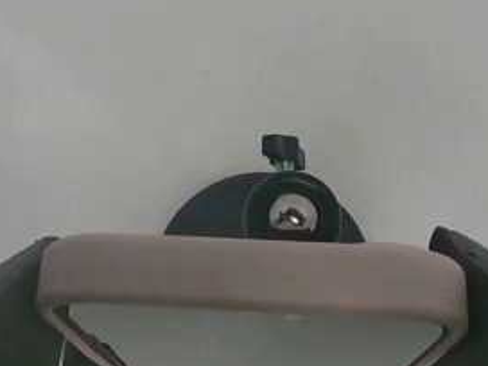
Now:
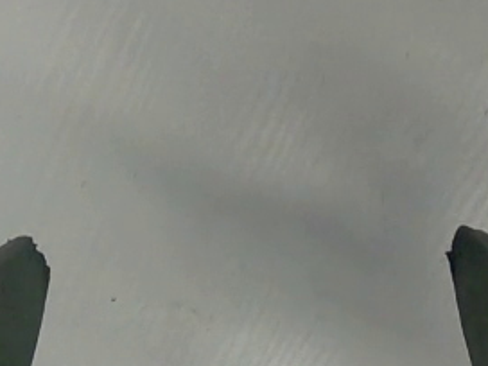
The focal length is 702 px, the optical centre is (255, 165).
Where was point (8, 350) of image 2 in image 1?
on the gripper
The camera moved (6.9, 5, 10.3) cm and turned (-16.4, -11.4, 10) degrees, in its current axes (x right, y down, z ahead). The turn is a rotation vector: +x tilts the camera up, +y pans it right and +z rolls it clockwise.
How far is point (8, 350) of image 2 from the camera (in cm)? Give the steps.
Match in image 1: it moves with the camera, so can't triangulate
Depth: about 12.6 cm
